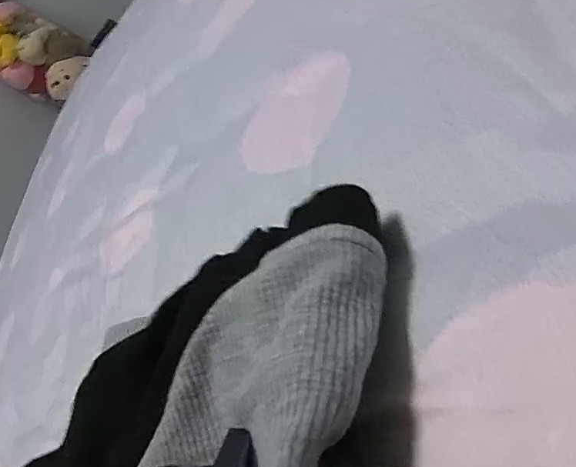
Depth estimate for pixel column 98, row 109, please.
69 centimeters
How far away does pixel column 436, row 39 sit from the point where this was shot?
22 centimeters
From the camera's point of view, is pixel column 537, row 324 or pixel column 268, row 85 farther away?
Pixel column 268, row 85
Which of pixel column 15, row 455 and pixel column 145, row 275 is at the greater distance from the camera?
Pixel column 15, row 455
